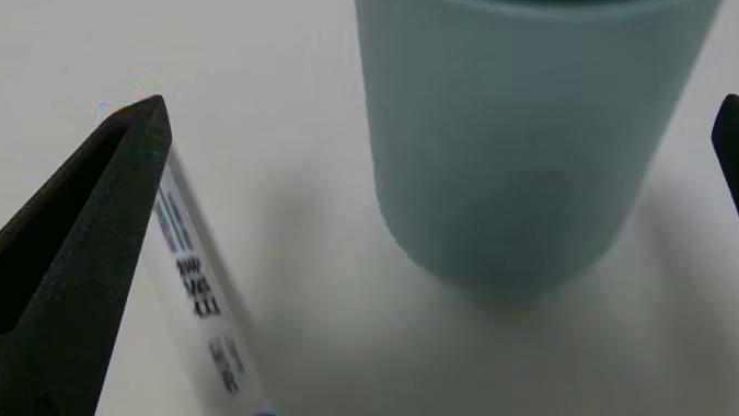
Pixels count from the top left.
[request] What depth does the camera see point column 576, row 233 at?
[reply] 0.183 metres
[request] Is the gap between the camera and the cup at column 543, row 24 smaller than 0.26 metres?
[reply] yes
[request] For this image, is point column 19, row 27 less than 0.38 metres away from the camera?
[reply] yes
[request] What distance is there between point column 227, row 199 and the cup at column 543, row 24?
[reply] 0.132 metres
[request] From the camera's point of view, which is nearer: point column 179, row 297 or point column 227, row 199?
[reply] point column 179, row 297
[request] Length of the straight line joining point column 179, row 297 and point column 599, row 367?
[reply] 0.111 metres
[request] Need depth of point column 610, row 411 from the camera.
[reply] 0.181 metres
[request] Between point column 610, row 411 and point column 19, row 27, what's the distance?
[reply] 0.249 metres
